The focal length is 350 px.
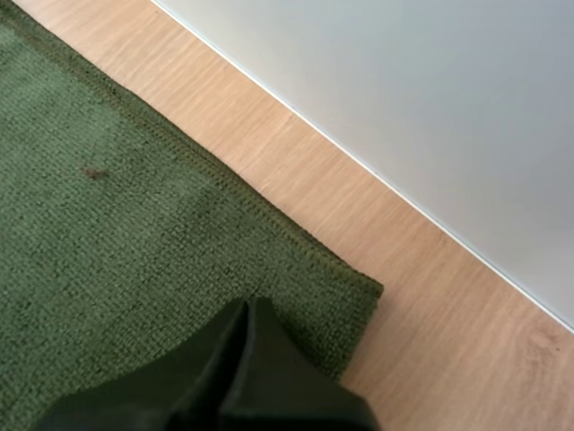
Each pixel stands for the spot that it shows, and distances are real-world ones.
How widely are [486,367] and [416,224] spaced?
0.055m

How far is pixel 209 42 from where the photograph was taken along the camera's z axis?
6.66 inches

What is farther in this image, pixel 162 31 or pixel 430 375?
pixel 162 31

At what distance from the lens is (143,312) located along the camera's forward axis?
122 mm

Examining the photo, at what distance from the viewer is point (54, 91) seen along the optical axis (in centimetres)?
16.1

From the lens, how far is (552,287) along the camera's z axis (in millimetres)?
117

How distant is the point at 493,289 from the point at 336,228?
62 mm

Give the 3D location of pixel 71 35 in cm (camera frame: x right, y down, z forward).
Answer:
(-11.3, -9.4, 17.7)

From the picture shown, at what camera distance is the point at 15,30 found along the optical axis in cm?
17.5

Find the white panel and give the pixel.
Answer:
[404,108]

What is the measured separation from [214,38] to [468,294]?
157mm

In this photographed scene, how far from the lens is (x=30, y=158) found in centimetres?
14.4

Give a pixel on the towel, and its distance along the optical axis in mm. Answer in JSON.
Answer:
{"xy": [117, 252], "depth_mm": 130}

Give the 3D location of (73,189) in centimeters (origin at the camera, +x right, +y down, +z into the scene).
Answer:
(-8.7, -1.2, 13.9)

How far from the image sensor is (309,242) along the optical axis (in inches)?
5.15

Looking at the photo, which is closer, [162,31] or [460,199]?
[460,199]

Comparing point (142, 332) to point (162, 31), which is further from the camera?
point (162, 31)

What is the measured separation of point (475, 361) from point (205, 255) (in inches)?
4.02

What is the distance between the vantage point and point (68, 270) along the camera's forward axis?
12.8cm
